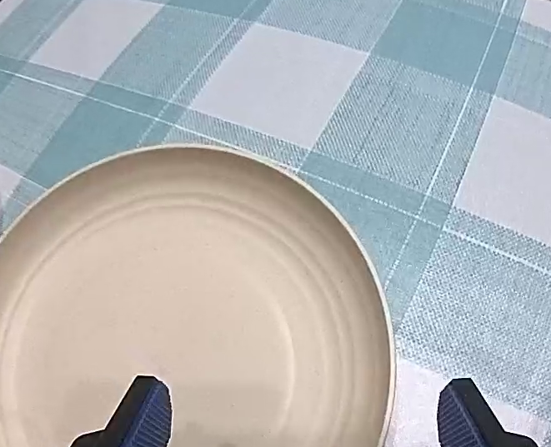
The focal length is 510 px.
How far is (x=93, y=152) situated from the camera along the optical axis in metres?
0.275

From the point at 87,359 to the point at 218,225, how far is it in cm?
8.6

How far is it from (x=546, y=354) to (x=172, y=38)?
27.7cm

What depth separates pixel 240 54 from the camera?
29.2 centimetres

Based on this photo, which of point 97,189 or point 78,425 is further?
point 97,189

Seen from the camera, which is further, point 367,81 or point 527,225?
point 367,81

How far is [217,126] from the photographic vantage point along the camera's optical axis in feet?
0.883

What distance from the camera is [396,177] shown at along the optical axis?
0.240 m

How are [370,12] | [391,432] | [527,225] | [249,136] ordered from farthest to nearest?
[370,12] → [249,136] → [527,225] → [391,432]

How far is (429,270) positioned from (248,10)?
0.204 m

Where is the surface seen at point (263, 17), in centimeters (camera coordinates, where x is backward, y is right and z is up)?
(-30.5, -0.8, 13.1)

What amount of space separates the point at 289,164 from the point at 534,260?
126 mm

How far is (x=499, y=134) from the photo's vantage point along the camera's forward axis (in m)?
0.243

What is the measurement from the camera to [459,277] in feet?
0.699

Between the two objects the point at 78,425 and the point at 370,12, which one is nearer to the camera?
the point at 78,425

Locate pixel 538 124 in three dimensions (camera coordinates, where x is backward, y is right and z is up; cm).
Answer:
(-24.3, 13.8, 5.5)

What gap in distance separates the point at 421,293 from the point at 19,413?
19.1 cm

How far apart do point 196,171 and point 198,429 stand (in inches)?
4.51

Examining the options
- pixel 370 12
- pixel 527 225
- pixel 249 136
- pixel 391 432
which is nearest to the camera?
pixel 391 432

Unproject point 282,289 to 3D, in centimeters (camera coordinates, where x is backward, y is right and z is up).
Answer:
(-21.1, 0.3, -2.7)

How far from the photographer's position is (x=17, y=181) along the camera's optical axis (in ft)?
0.907

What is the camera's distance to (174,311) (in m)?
0.220

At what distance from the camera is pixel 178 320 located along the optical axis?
0.716 ft
